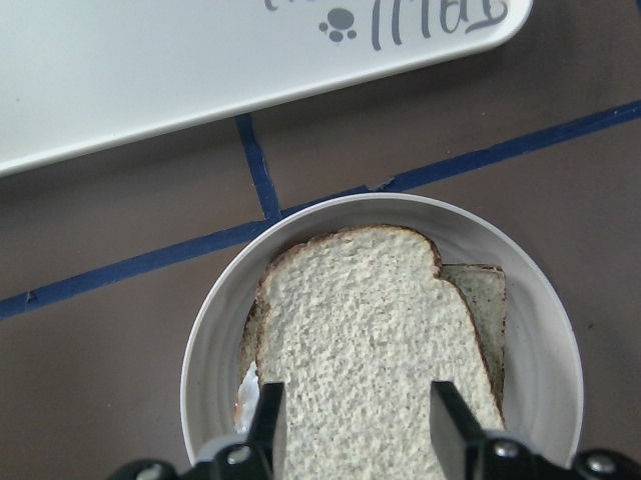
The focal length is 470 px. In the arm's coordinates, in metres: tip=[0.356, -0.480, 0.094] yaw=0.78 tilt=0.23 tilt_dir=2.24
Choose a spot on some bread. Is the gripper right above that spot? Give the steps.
Bread: at (371, 339)
Going straight down, the gripper lands at: (347, 381)
Offset right in the image ≈ 0.011 m
Offset up in the image ≈ 0.018 m
Image right, in the arm's axes = (cos(yaw), sin(yaw)) = (cos(0.78), sin(0.78)) = (0.711, 0.703)
Image up, in the arm's axes = (-sin(yaw), cos(yaw)) = (-0.703, 0.711)
Move = offset right × image right + offset up × image up = 0.011 × (0.711, 0.703) + 0.018 × (-0.703, 0.711) = (-0.005, 0.021) m
Target = tip + move = (0.356, -0.480) + (-0.005, 0.021) = (0.351, -0.459) m
Length of the move = √((-0.005)² + 0.021²) = 0.022 m
Lined up (within 0.02 m)? 0.022 ≥ 0.02, so no
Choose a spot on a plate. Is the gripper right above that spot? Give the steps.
Plate: at (216, 351)
Going straight down, the gripper lands at: (347, 381)
Offset right in the image ≈ -0.064 m
Offset up in the image ≈ 0.011 m
Image right, in the arm's axes = (cos(yaw), sin(yaw)) = (cos(0.78), sin(0.78)) = (0.711, 0.703)
Image up, in the arm's axes = (-sin(yaw), cos(yaw)) = (-0.703, 0.711)
Move = offset right × image right + offset up × image up = -0.064 × (0.711, 0.703) + 0.011 × (-0.703, 0.711) = (-0.053, -0.037) m
Target = tip + move = (0.356, -0.480) + (-0.053, -0.037) = (0.303, -0.517) m
Length of the move = √((-0.053)² + (-0.037)²) = 0.065 m
Lined up (within 0.02 m)? 0.065 ≥ 0.02, so no
